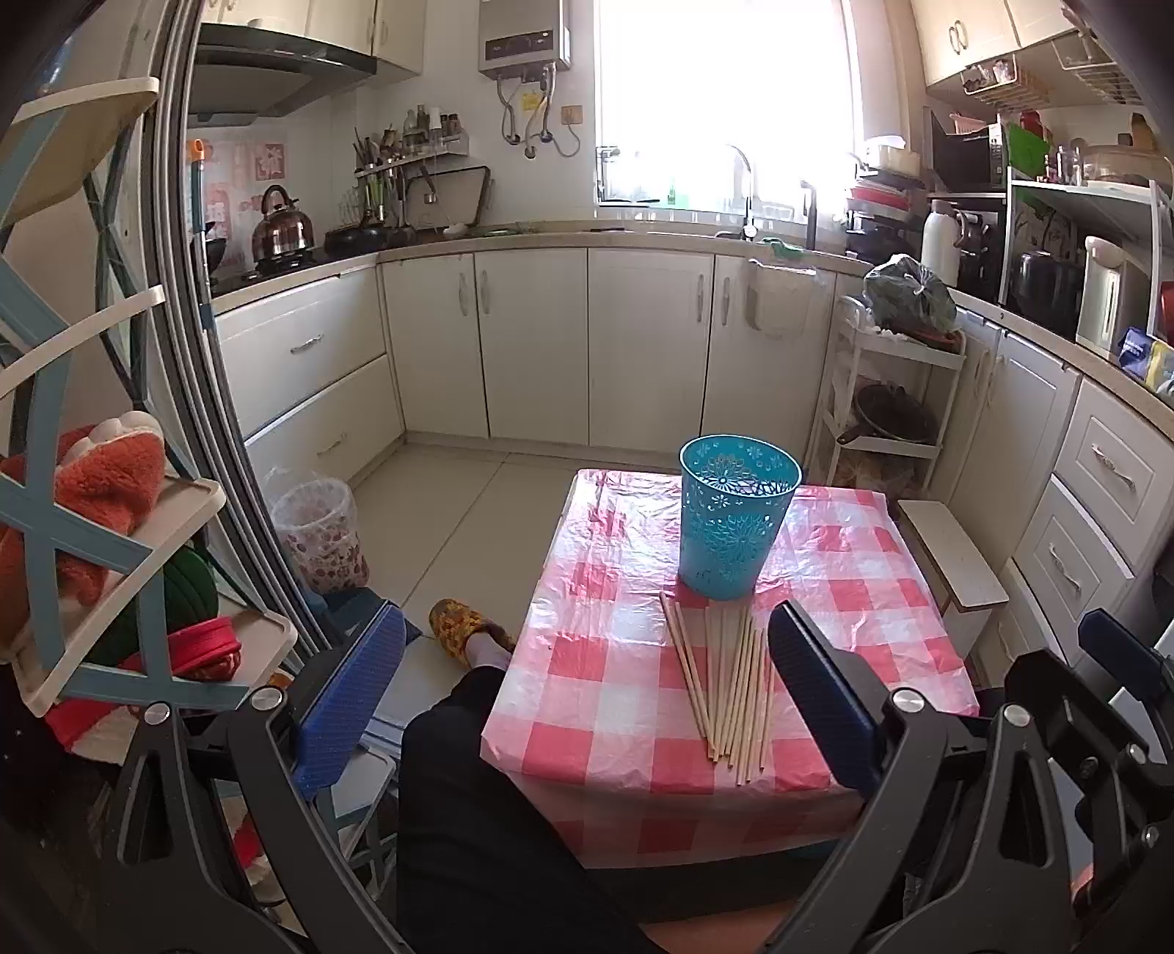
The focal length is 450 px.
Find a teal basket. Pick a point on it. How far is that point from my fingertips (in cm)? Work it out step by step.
Where the fingertips would meet: pixel (582, 593), depth: about 13.1 cm
Teal basket: pixel (731, 501), depth: about 42.0 cm
Forward = object depth - fingertip depth = 42.0 - 13.1 = 28.9 cm
Right of the fingertips: about 14.3 cm
Down from the fingertips: about -1.0 cm
Total distance = sqrt(forward^2 + right^2 + down^2) = sqrt(28.9^2 + 14.3^2 + (-1.0)^2) = 32.3 cm
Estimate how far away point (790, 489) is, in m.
0.420
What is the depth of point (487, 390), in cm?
152.9
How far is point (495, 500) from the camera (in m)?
1.431
